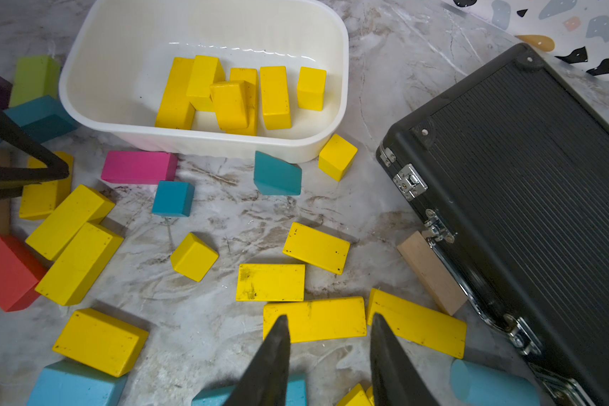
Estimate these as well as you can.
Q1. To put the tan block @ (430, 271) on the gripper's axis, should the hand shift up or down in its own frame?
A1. down

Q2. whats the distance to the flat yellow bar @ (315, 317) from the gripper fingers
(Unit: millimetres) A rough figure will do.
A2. about 130 mm

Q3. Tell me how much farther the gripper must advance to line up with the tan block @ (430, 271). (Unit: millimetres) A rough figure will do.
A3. about 115 mm

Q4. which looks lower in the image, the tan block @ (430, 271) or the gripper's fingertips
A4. the gripper's fingertips

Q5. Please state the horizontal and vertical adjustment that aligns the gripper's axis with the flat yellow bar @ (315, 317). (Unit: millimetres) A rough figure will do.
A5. left 15 mm / down 100 mm

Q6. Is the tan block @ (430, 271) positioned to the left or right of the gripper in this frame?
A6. right

